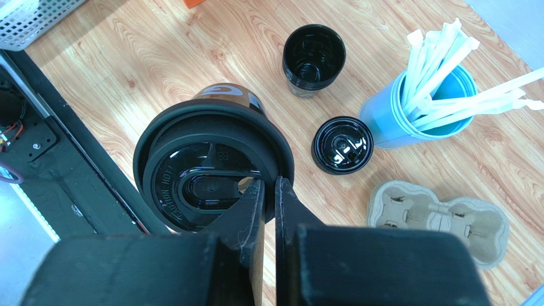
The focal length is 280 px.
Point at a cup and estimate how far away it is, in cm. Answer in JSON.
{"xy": [314, 49], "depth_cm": 44.0}
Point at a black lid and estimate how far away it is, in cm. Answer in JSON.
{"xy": [342, 145], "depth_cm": 42.9}
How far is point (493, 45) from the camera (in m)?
0.514
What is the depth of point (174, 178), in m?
0.142
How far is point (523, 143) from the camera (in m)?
0.499
